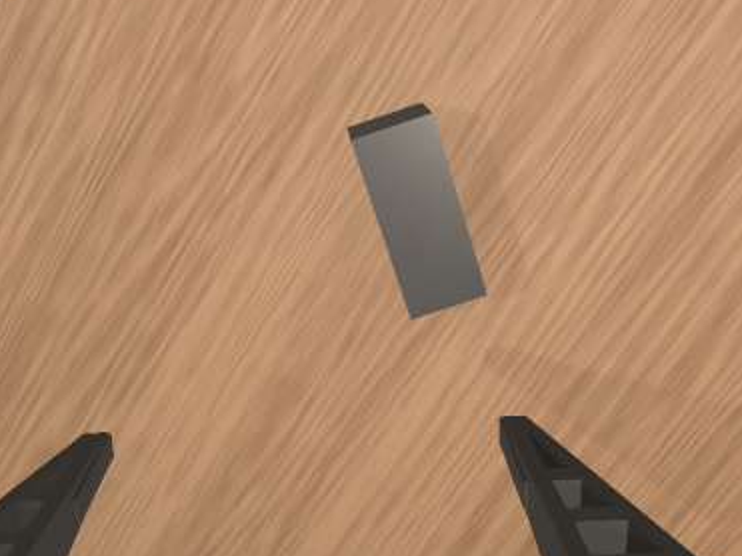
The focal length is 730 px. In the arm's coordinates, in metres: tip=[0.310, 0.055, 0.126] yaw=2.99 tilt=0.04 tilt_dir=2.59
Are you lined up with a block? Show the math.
Block: at (417, 209)
Going straight down, the gripper lands at: (306, 244)
Offset right in the image ≈ 0.038 m
Offset up in the image ≈ 0.019 m
Image right, in the arm's axes = (cos(yaw), sin(yaw)) = (cos(2.99), sin(2.99)) = (-0.989, 0.151)
Image up, in the arm's axes = (-sin(yaw), cos(yaw)) = (-0.151, -0.989)
Move = offset right × image right + offset up × image up = 0.038 × (-0.989, 0.151) + 0.019 × (-0.151, -0.989) = (-0.040, -0.013) m
New position = tip + move = (0.310, 0.055) + (-0.040, -0.013) = (0.270, 0.042) m
Distance to move = √((-0.040)² + (-0.013)²) = 0.042 m
Lined up (within 0.02 m)? 0.042 ≥ 0.02, so no
